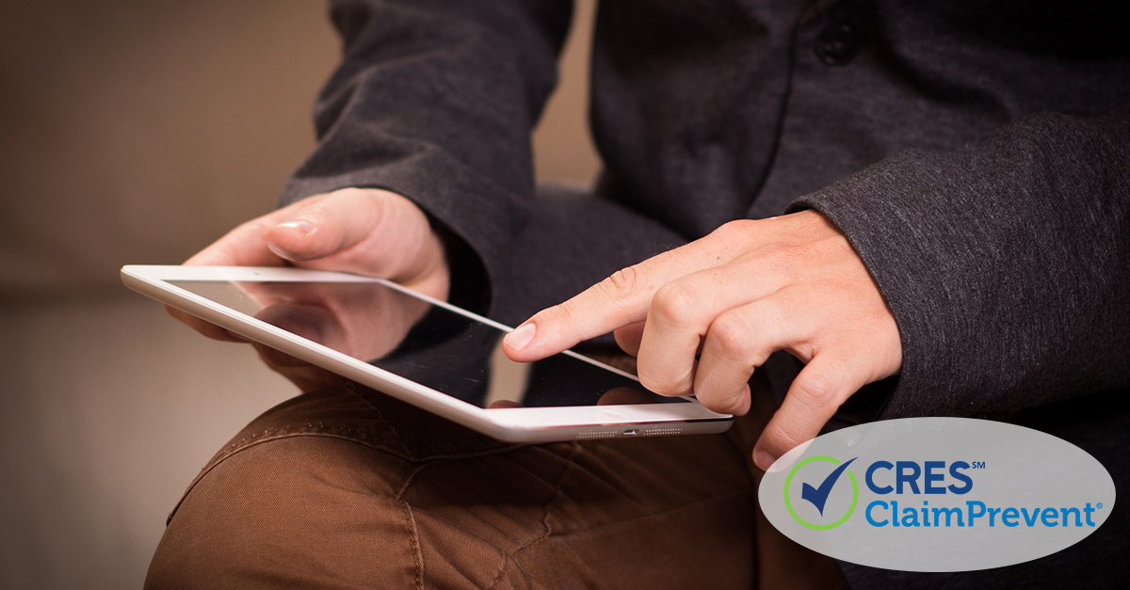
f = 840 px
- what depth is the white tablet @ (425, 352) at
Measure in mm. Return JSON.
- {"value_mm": 307}
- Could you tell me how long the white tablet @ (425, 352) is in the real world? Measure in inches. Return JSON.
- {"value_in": 8.7}
